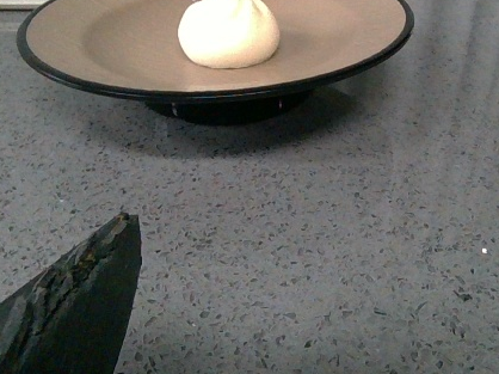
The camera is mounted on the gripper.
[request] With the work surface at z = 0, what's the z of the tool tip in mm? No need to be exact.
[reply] 67 millimetres
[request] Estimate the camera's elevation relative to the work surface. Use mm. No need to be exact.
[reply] 138 millimetres
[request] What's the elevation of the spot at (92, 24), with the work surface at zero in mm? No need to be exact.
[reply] 40 millimetres
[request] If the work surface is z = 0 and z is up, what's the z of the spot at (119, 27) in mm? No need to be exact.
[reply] 34 millimetres
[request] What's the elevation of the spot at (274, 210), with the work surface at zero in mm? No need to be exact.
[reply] 0 millimetres
